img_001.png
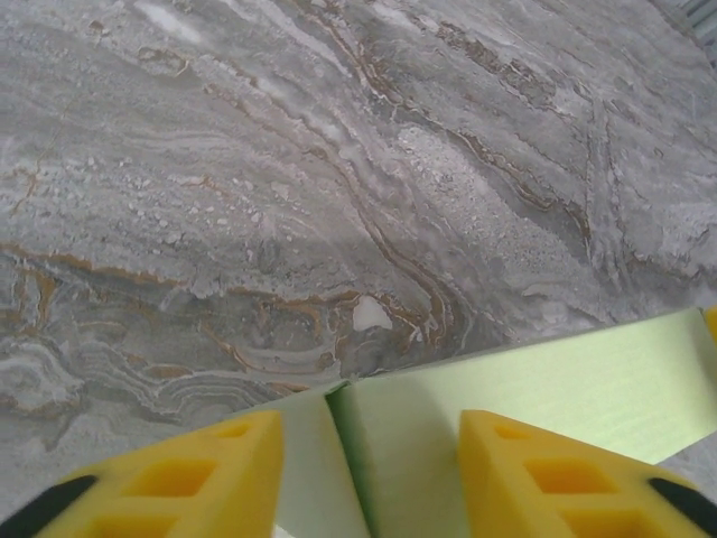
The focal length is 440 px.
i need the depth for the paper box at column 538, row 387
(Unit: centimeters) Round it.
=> 11 cm
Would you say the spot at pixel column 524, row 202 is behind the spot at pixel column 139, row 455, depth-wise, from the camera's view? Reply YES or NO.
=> YES
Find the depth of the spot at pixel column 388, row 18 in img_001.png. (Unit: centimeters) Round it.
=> 30 cm
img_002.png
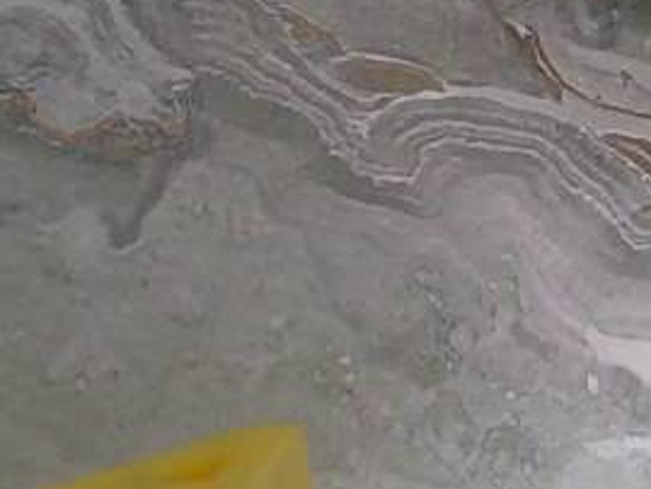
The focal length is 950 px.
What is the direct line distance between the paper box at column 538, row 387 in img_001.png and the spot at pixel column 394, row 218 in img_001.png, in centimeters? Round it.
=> 15 cm
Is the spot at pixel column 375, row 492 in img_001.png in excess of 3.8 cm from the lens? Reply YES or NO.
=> YES
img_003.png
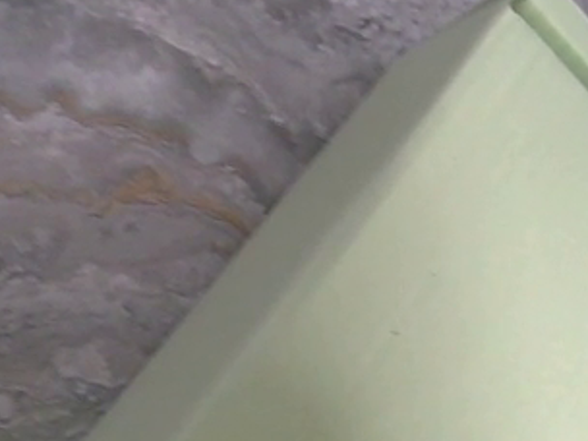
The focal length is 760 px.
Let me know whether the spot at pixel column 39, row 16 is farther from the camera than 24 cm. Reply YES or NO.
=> NO
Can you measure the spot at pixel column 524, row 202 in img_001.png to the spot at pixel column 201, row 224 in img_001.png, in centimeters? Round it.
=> 21 cm
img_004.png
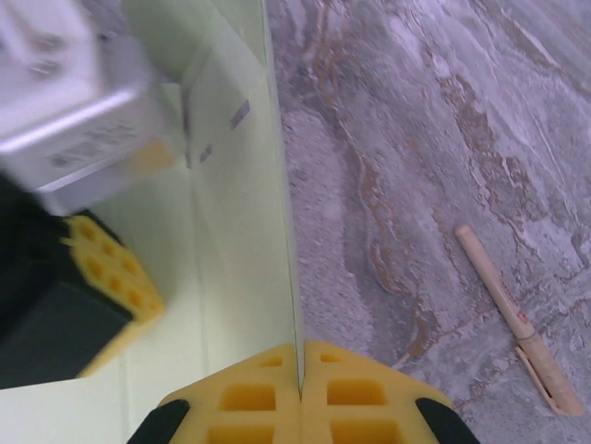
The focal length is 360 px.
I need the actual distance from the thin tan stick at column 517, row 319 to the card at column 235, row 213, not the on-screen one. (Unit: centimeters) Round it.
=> 20 cm
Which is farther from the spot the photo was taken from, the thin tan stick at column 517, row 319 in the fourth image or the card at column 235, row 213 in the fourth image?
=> The thin tan stick
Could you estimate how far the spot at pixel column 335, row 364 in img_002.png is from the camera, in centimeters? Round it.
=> 13 cm
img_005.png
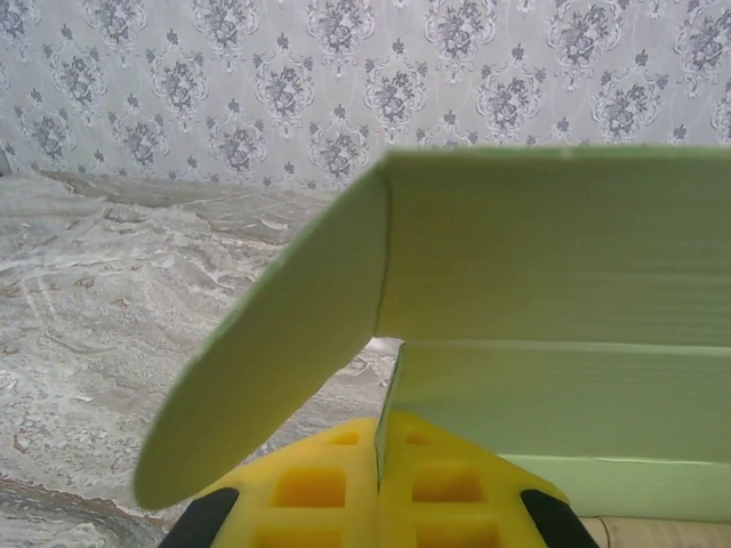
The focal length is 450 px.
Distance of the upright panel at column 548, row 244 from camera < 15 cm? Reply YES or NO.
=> YES
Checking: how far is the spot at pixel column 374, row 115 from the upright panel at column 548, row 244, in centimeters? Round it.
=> 45 cm
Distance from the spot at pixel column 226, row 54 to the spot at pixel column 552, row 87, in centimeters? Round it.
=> 33 cm
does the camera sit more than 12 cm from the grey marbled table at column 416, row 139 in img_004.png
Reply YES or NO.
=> YES
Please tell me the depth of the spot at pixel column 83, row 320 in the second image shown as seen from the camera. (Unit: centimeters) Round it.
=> 12 cm
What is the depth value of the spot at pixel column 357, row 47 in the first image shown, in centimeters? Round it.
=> 28 cm
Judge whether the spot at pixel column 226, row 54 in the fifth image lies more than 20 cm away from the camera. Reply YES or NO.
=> YES
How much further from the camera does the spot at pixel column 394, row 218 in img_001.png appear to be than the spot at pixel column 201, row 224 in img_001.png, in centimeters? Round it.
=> 5 cm
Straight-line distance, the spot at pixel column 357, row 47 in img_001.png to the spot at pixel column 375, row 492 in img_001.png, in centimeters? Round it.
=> 27 cm
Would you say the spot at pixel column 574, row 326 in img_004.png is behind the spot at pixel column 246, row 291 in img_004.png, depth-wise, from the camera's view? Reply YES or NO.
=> YES
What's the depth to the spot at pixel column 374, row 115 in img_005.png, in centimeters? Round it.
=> 47 cm
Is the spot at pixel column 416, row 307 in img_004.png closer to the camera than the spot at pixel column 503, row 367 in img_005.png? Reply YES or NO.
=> NO
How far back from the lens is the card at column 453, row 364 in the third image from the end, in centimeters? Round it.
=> 11 cm
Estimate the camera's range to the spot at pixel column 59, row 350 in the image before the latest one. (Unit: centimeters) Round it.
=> 13 cm
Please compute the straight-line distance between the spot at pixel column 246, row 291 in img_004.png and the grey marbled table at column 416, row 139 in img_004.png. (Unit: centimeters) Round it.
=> 17 cm
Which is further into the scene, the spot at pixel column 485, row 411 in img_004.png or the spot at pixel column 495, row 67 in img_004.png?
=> The spot at pixel column 495, row 67 in img_004.png
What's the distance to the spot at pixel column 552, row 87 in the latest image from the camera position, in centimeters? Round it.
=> 44 cm
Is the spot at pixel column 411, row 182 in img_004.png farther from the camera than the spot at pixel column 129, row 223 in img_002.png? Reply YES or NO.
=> YES
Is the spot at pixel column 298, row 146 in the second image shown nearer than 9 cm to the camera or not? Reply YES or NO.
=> NO
